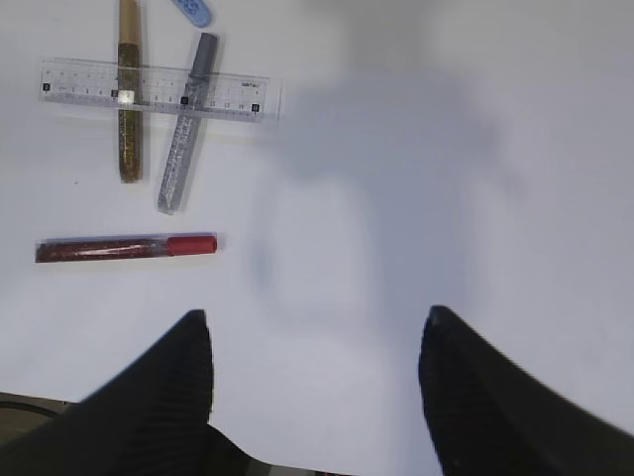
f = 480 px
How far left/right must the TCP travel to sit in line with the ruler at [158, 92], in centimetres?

10.7 centimetres to the left to line up with the ruler at [158, 92].

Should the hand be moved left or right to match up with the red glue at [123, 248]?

The red glue at [123, 248]? left.

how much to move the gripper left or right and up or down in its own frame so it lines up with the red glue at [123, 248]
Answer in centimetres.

The sideways and vertical offset from the gripper's axis to the red glue at [123, 248] is 13.3 centimetres to the left and 9.0 centimetres down.

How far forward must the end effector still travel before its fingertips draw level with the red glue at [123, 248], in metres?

It's 0.213 metres.

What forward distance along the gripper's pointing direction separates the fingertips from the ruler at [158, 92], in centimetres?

26.2 centimetres from the fingertips.

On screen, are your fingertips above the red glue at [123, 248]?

No.

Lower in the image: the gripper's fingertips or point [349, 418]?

Point [349, 418] is lower in the image.

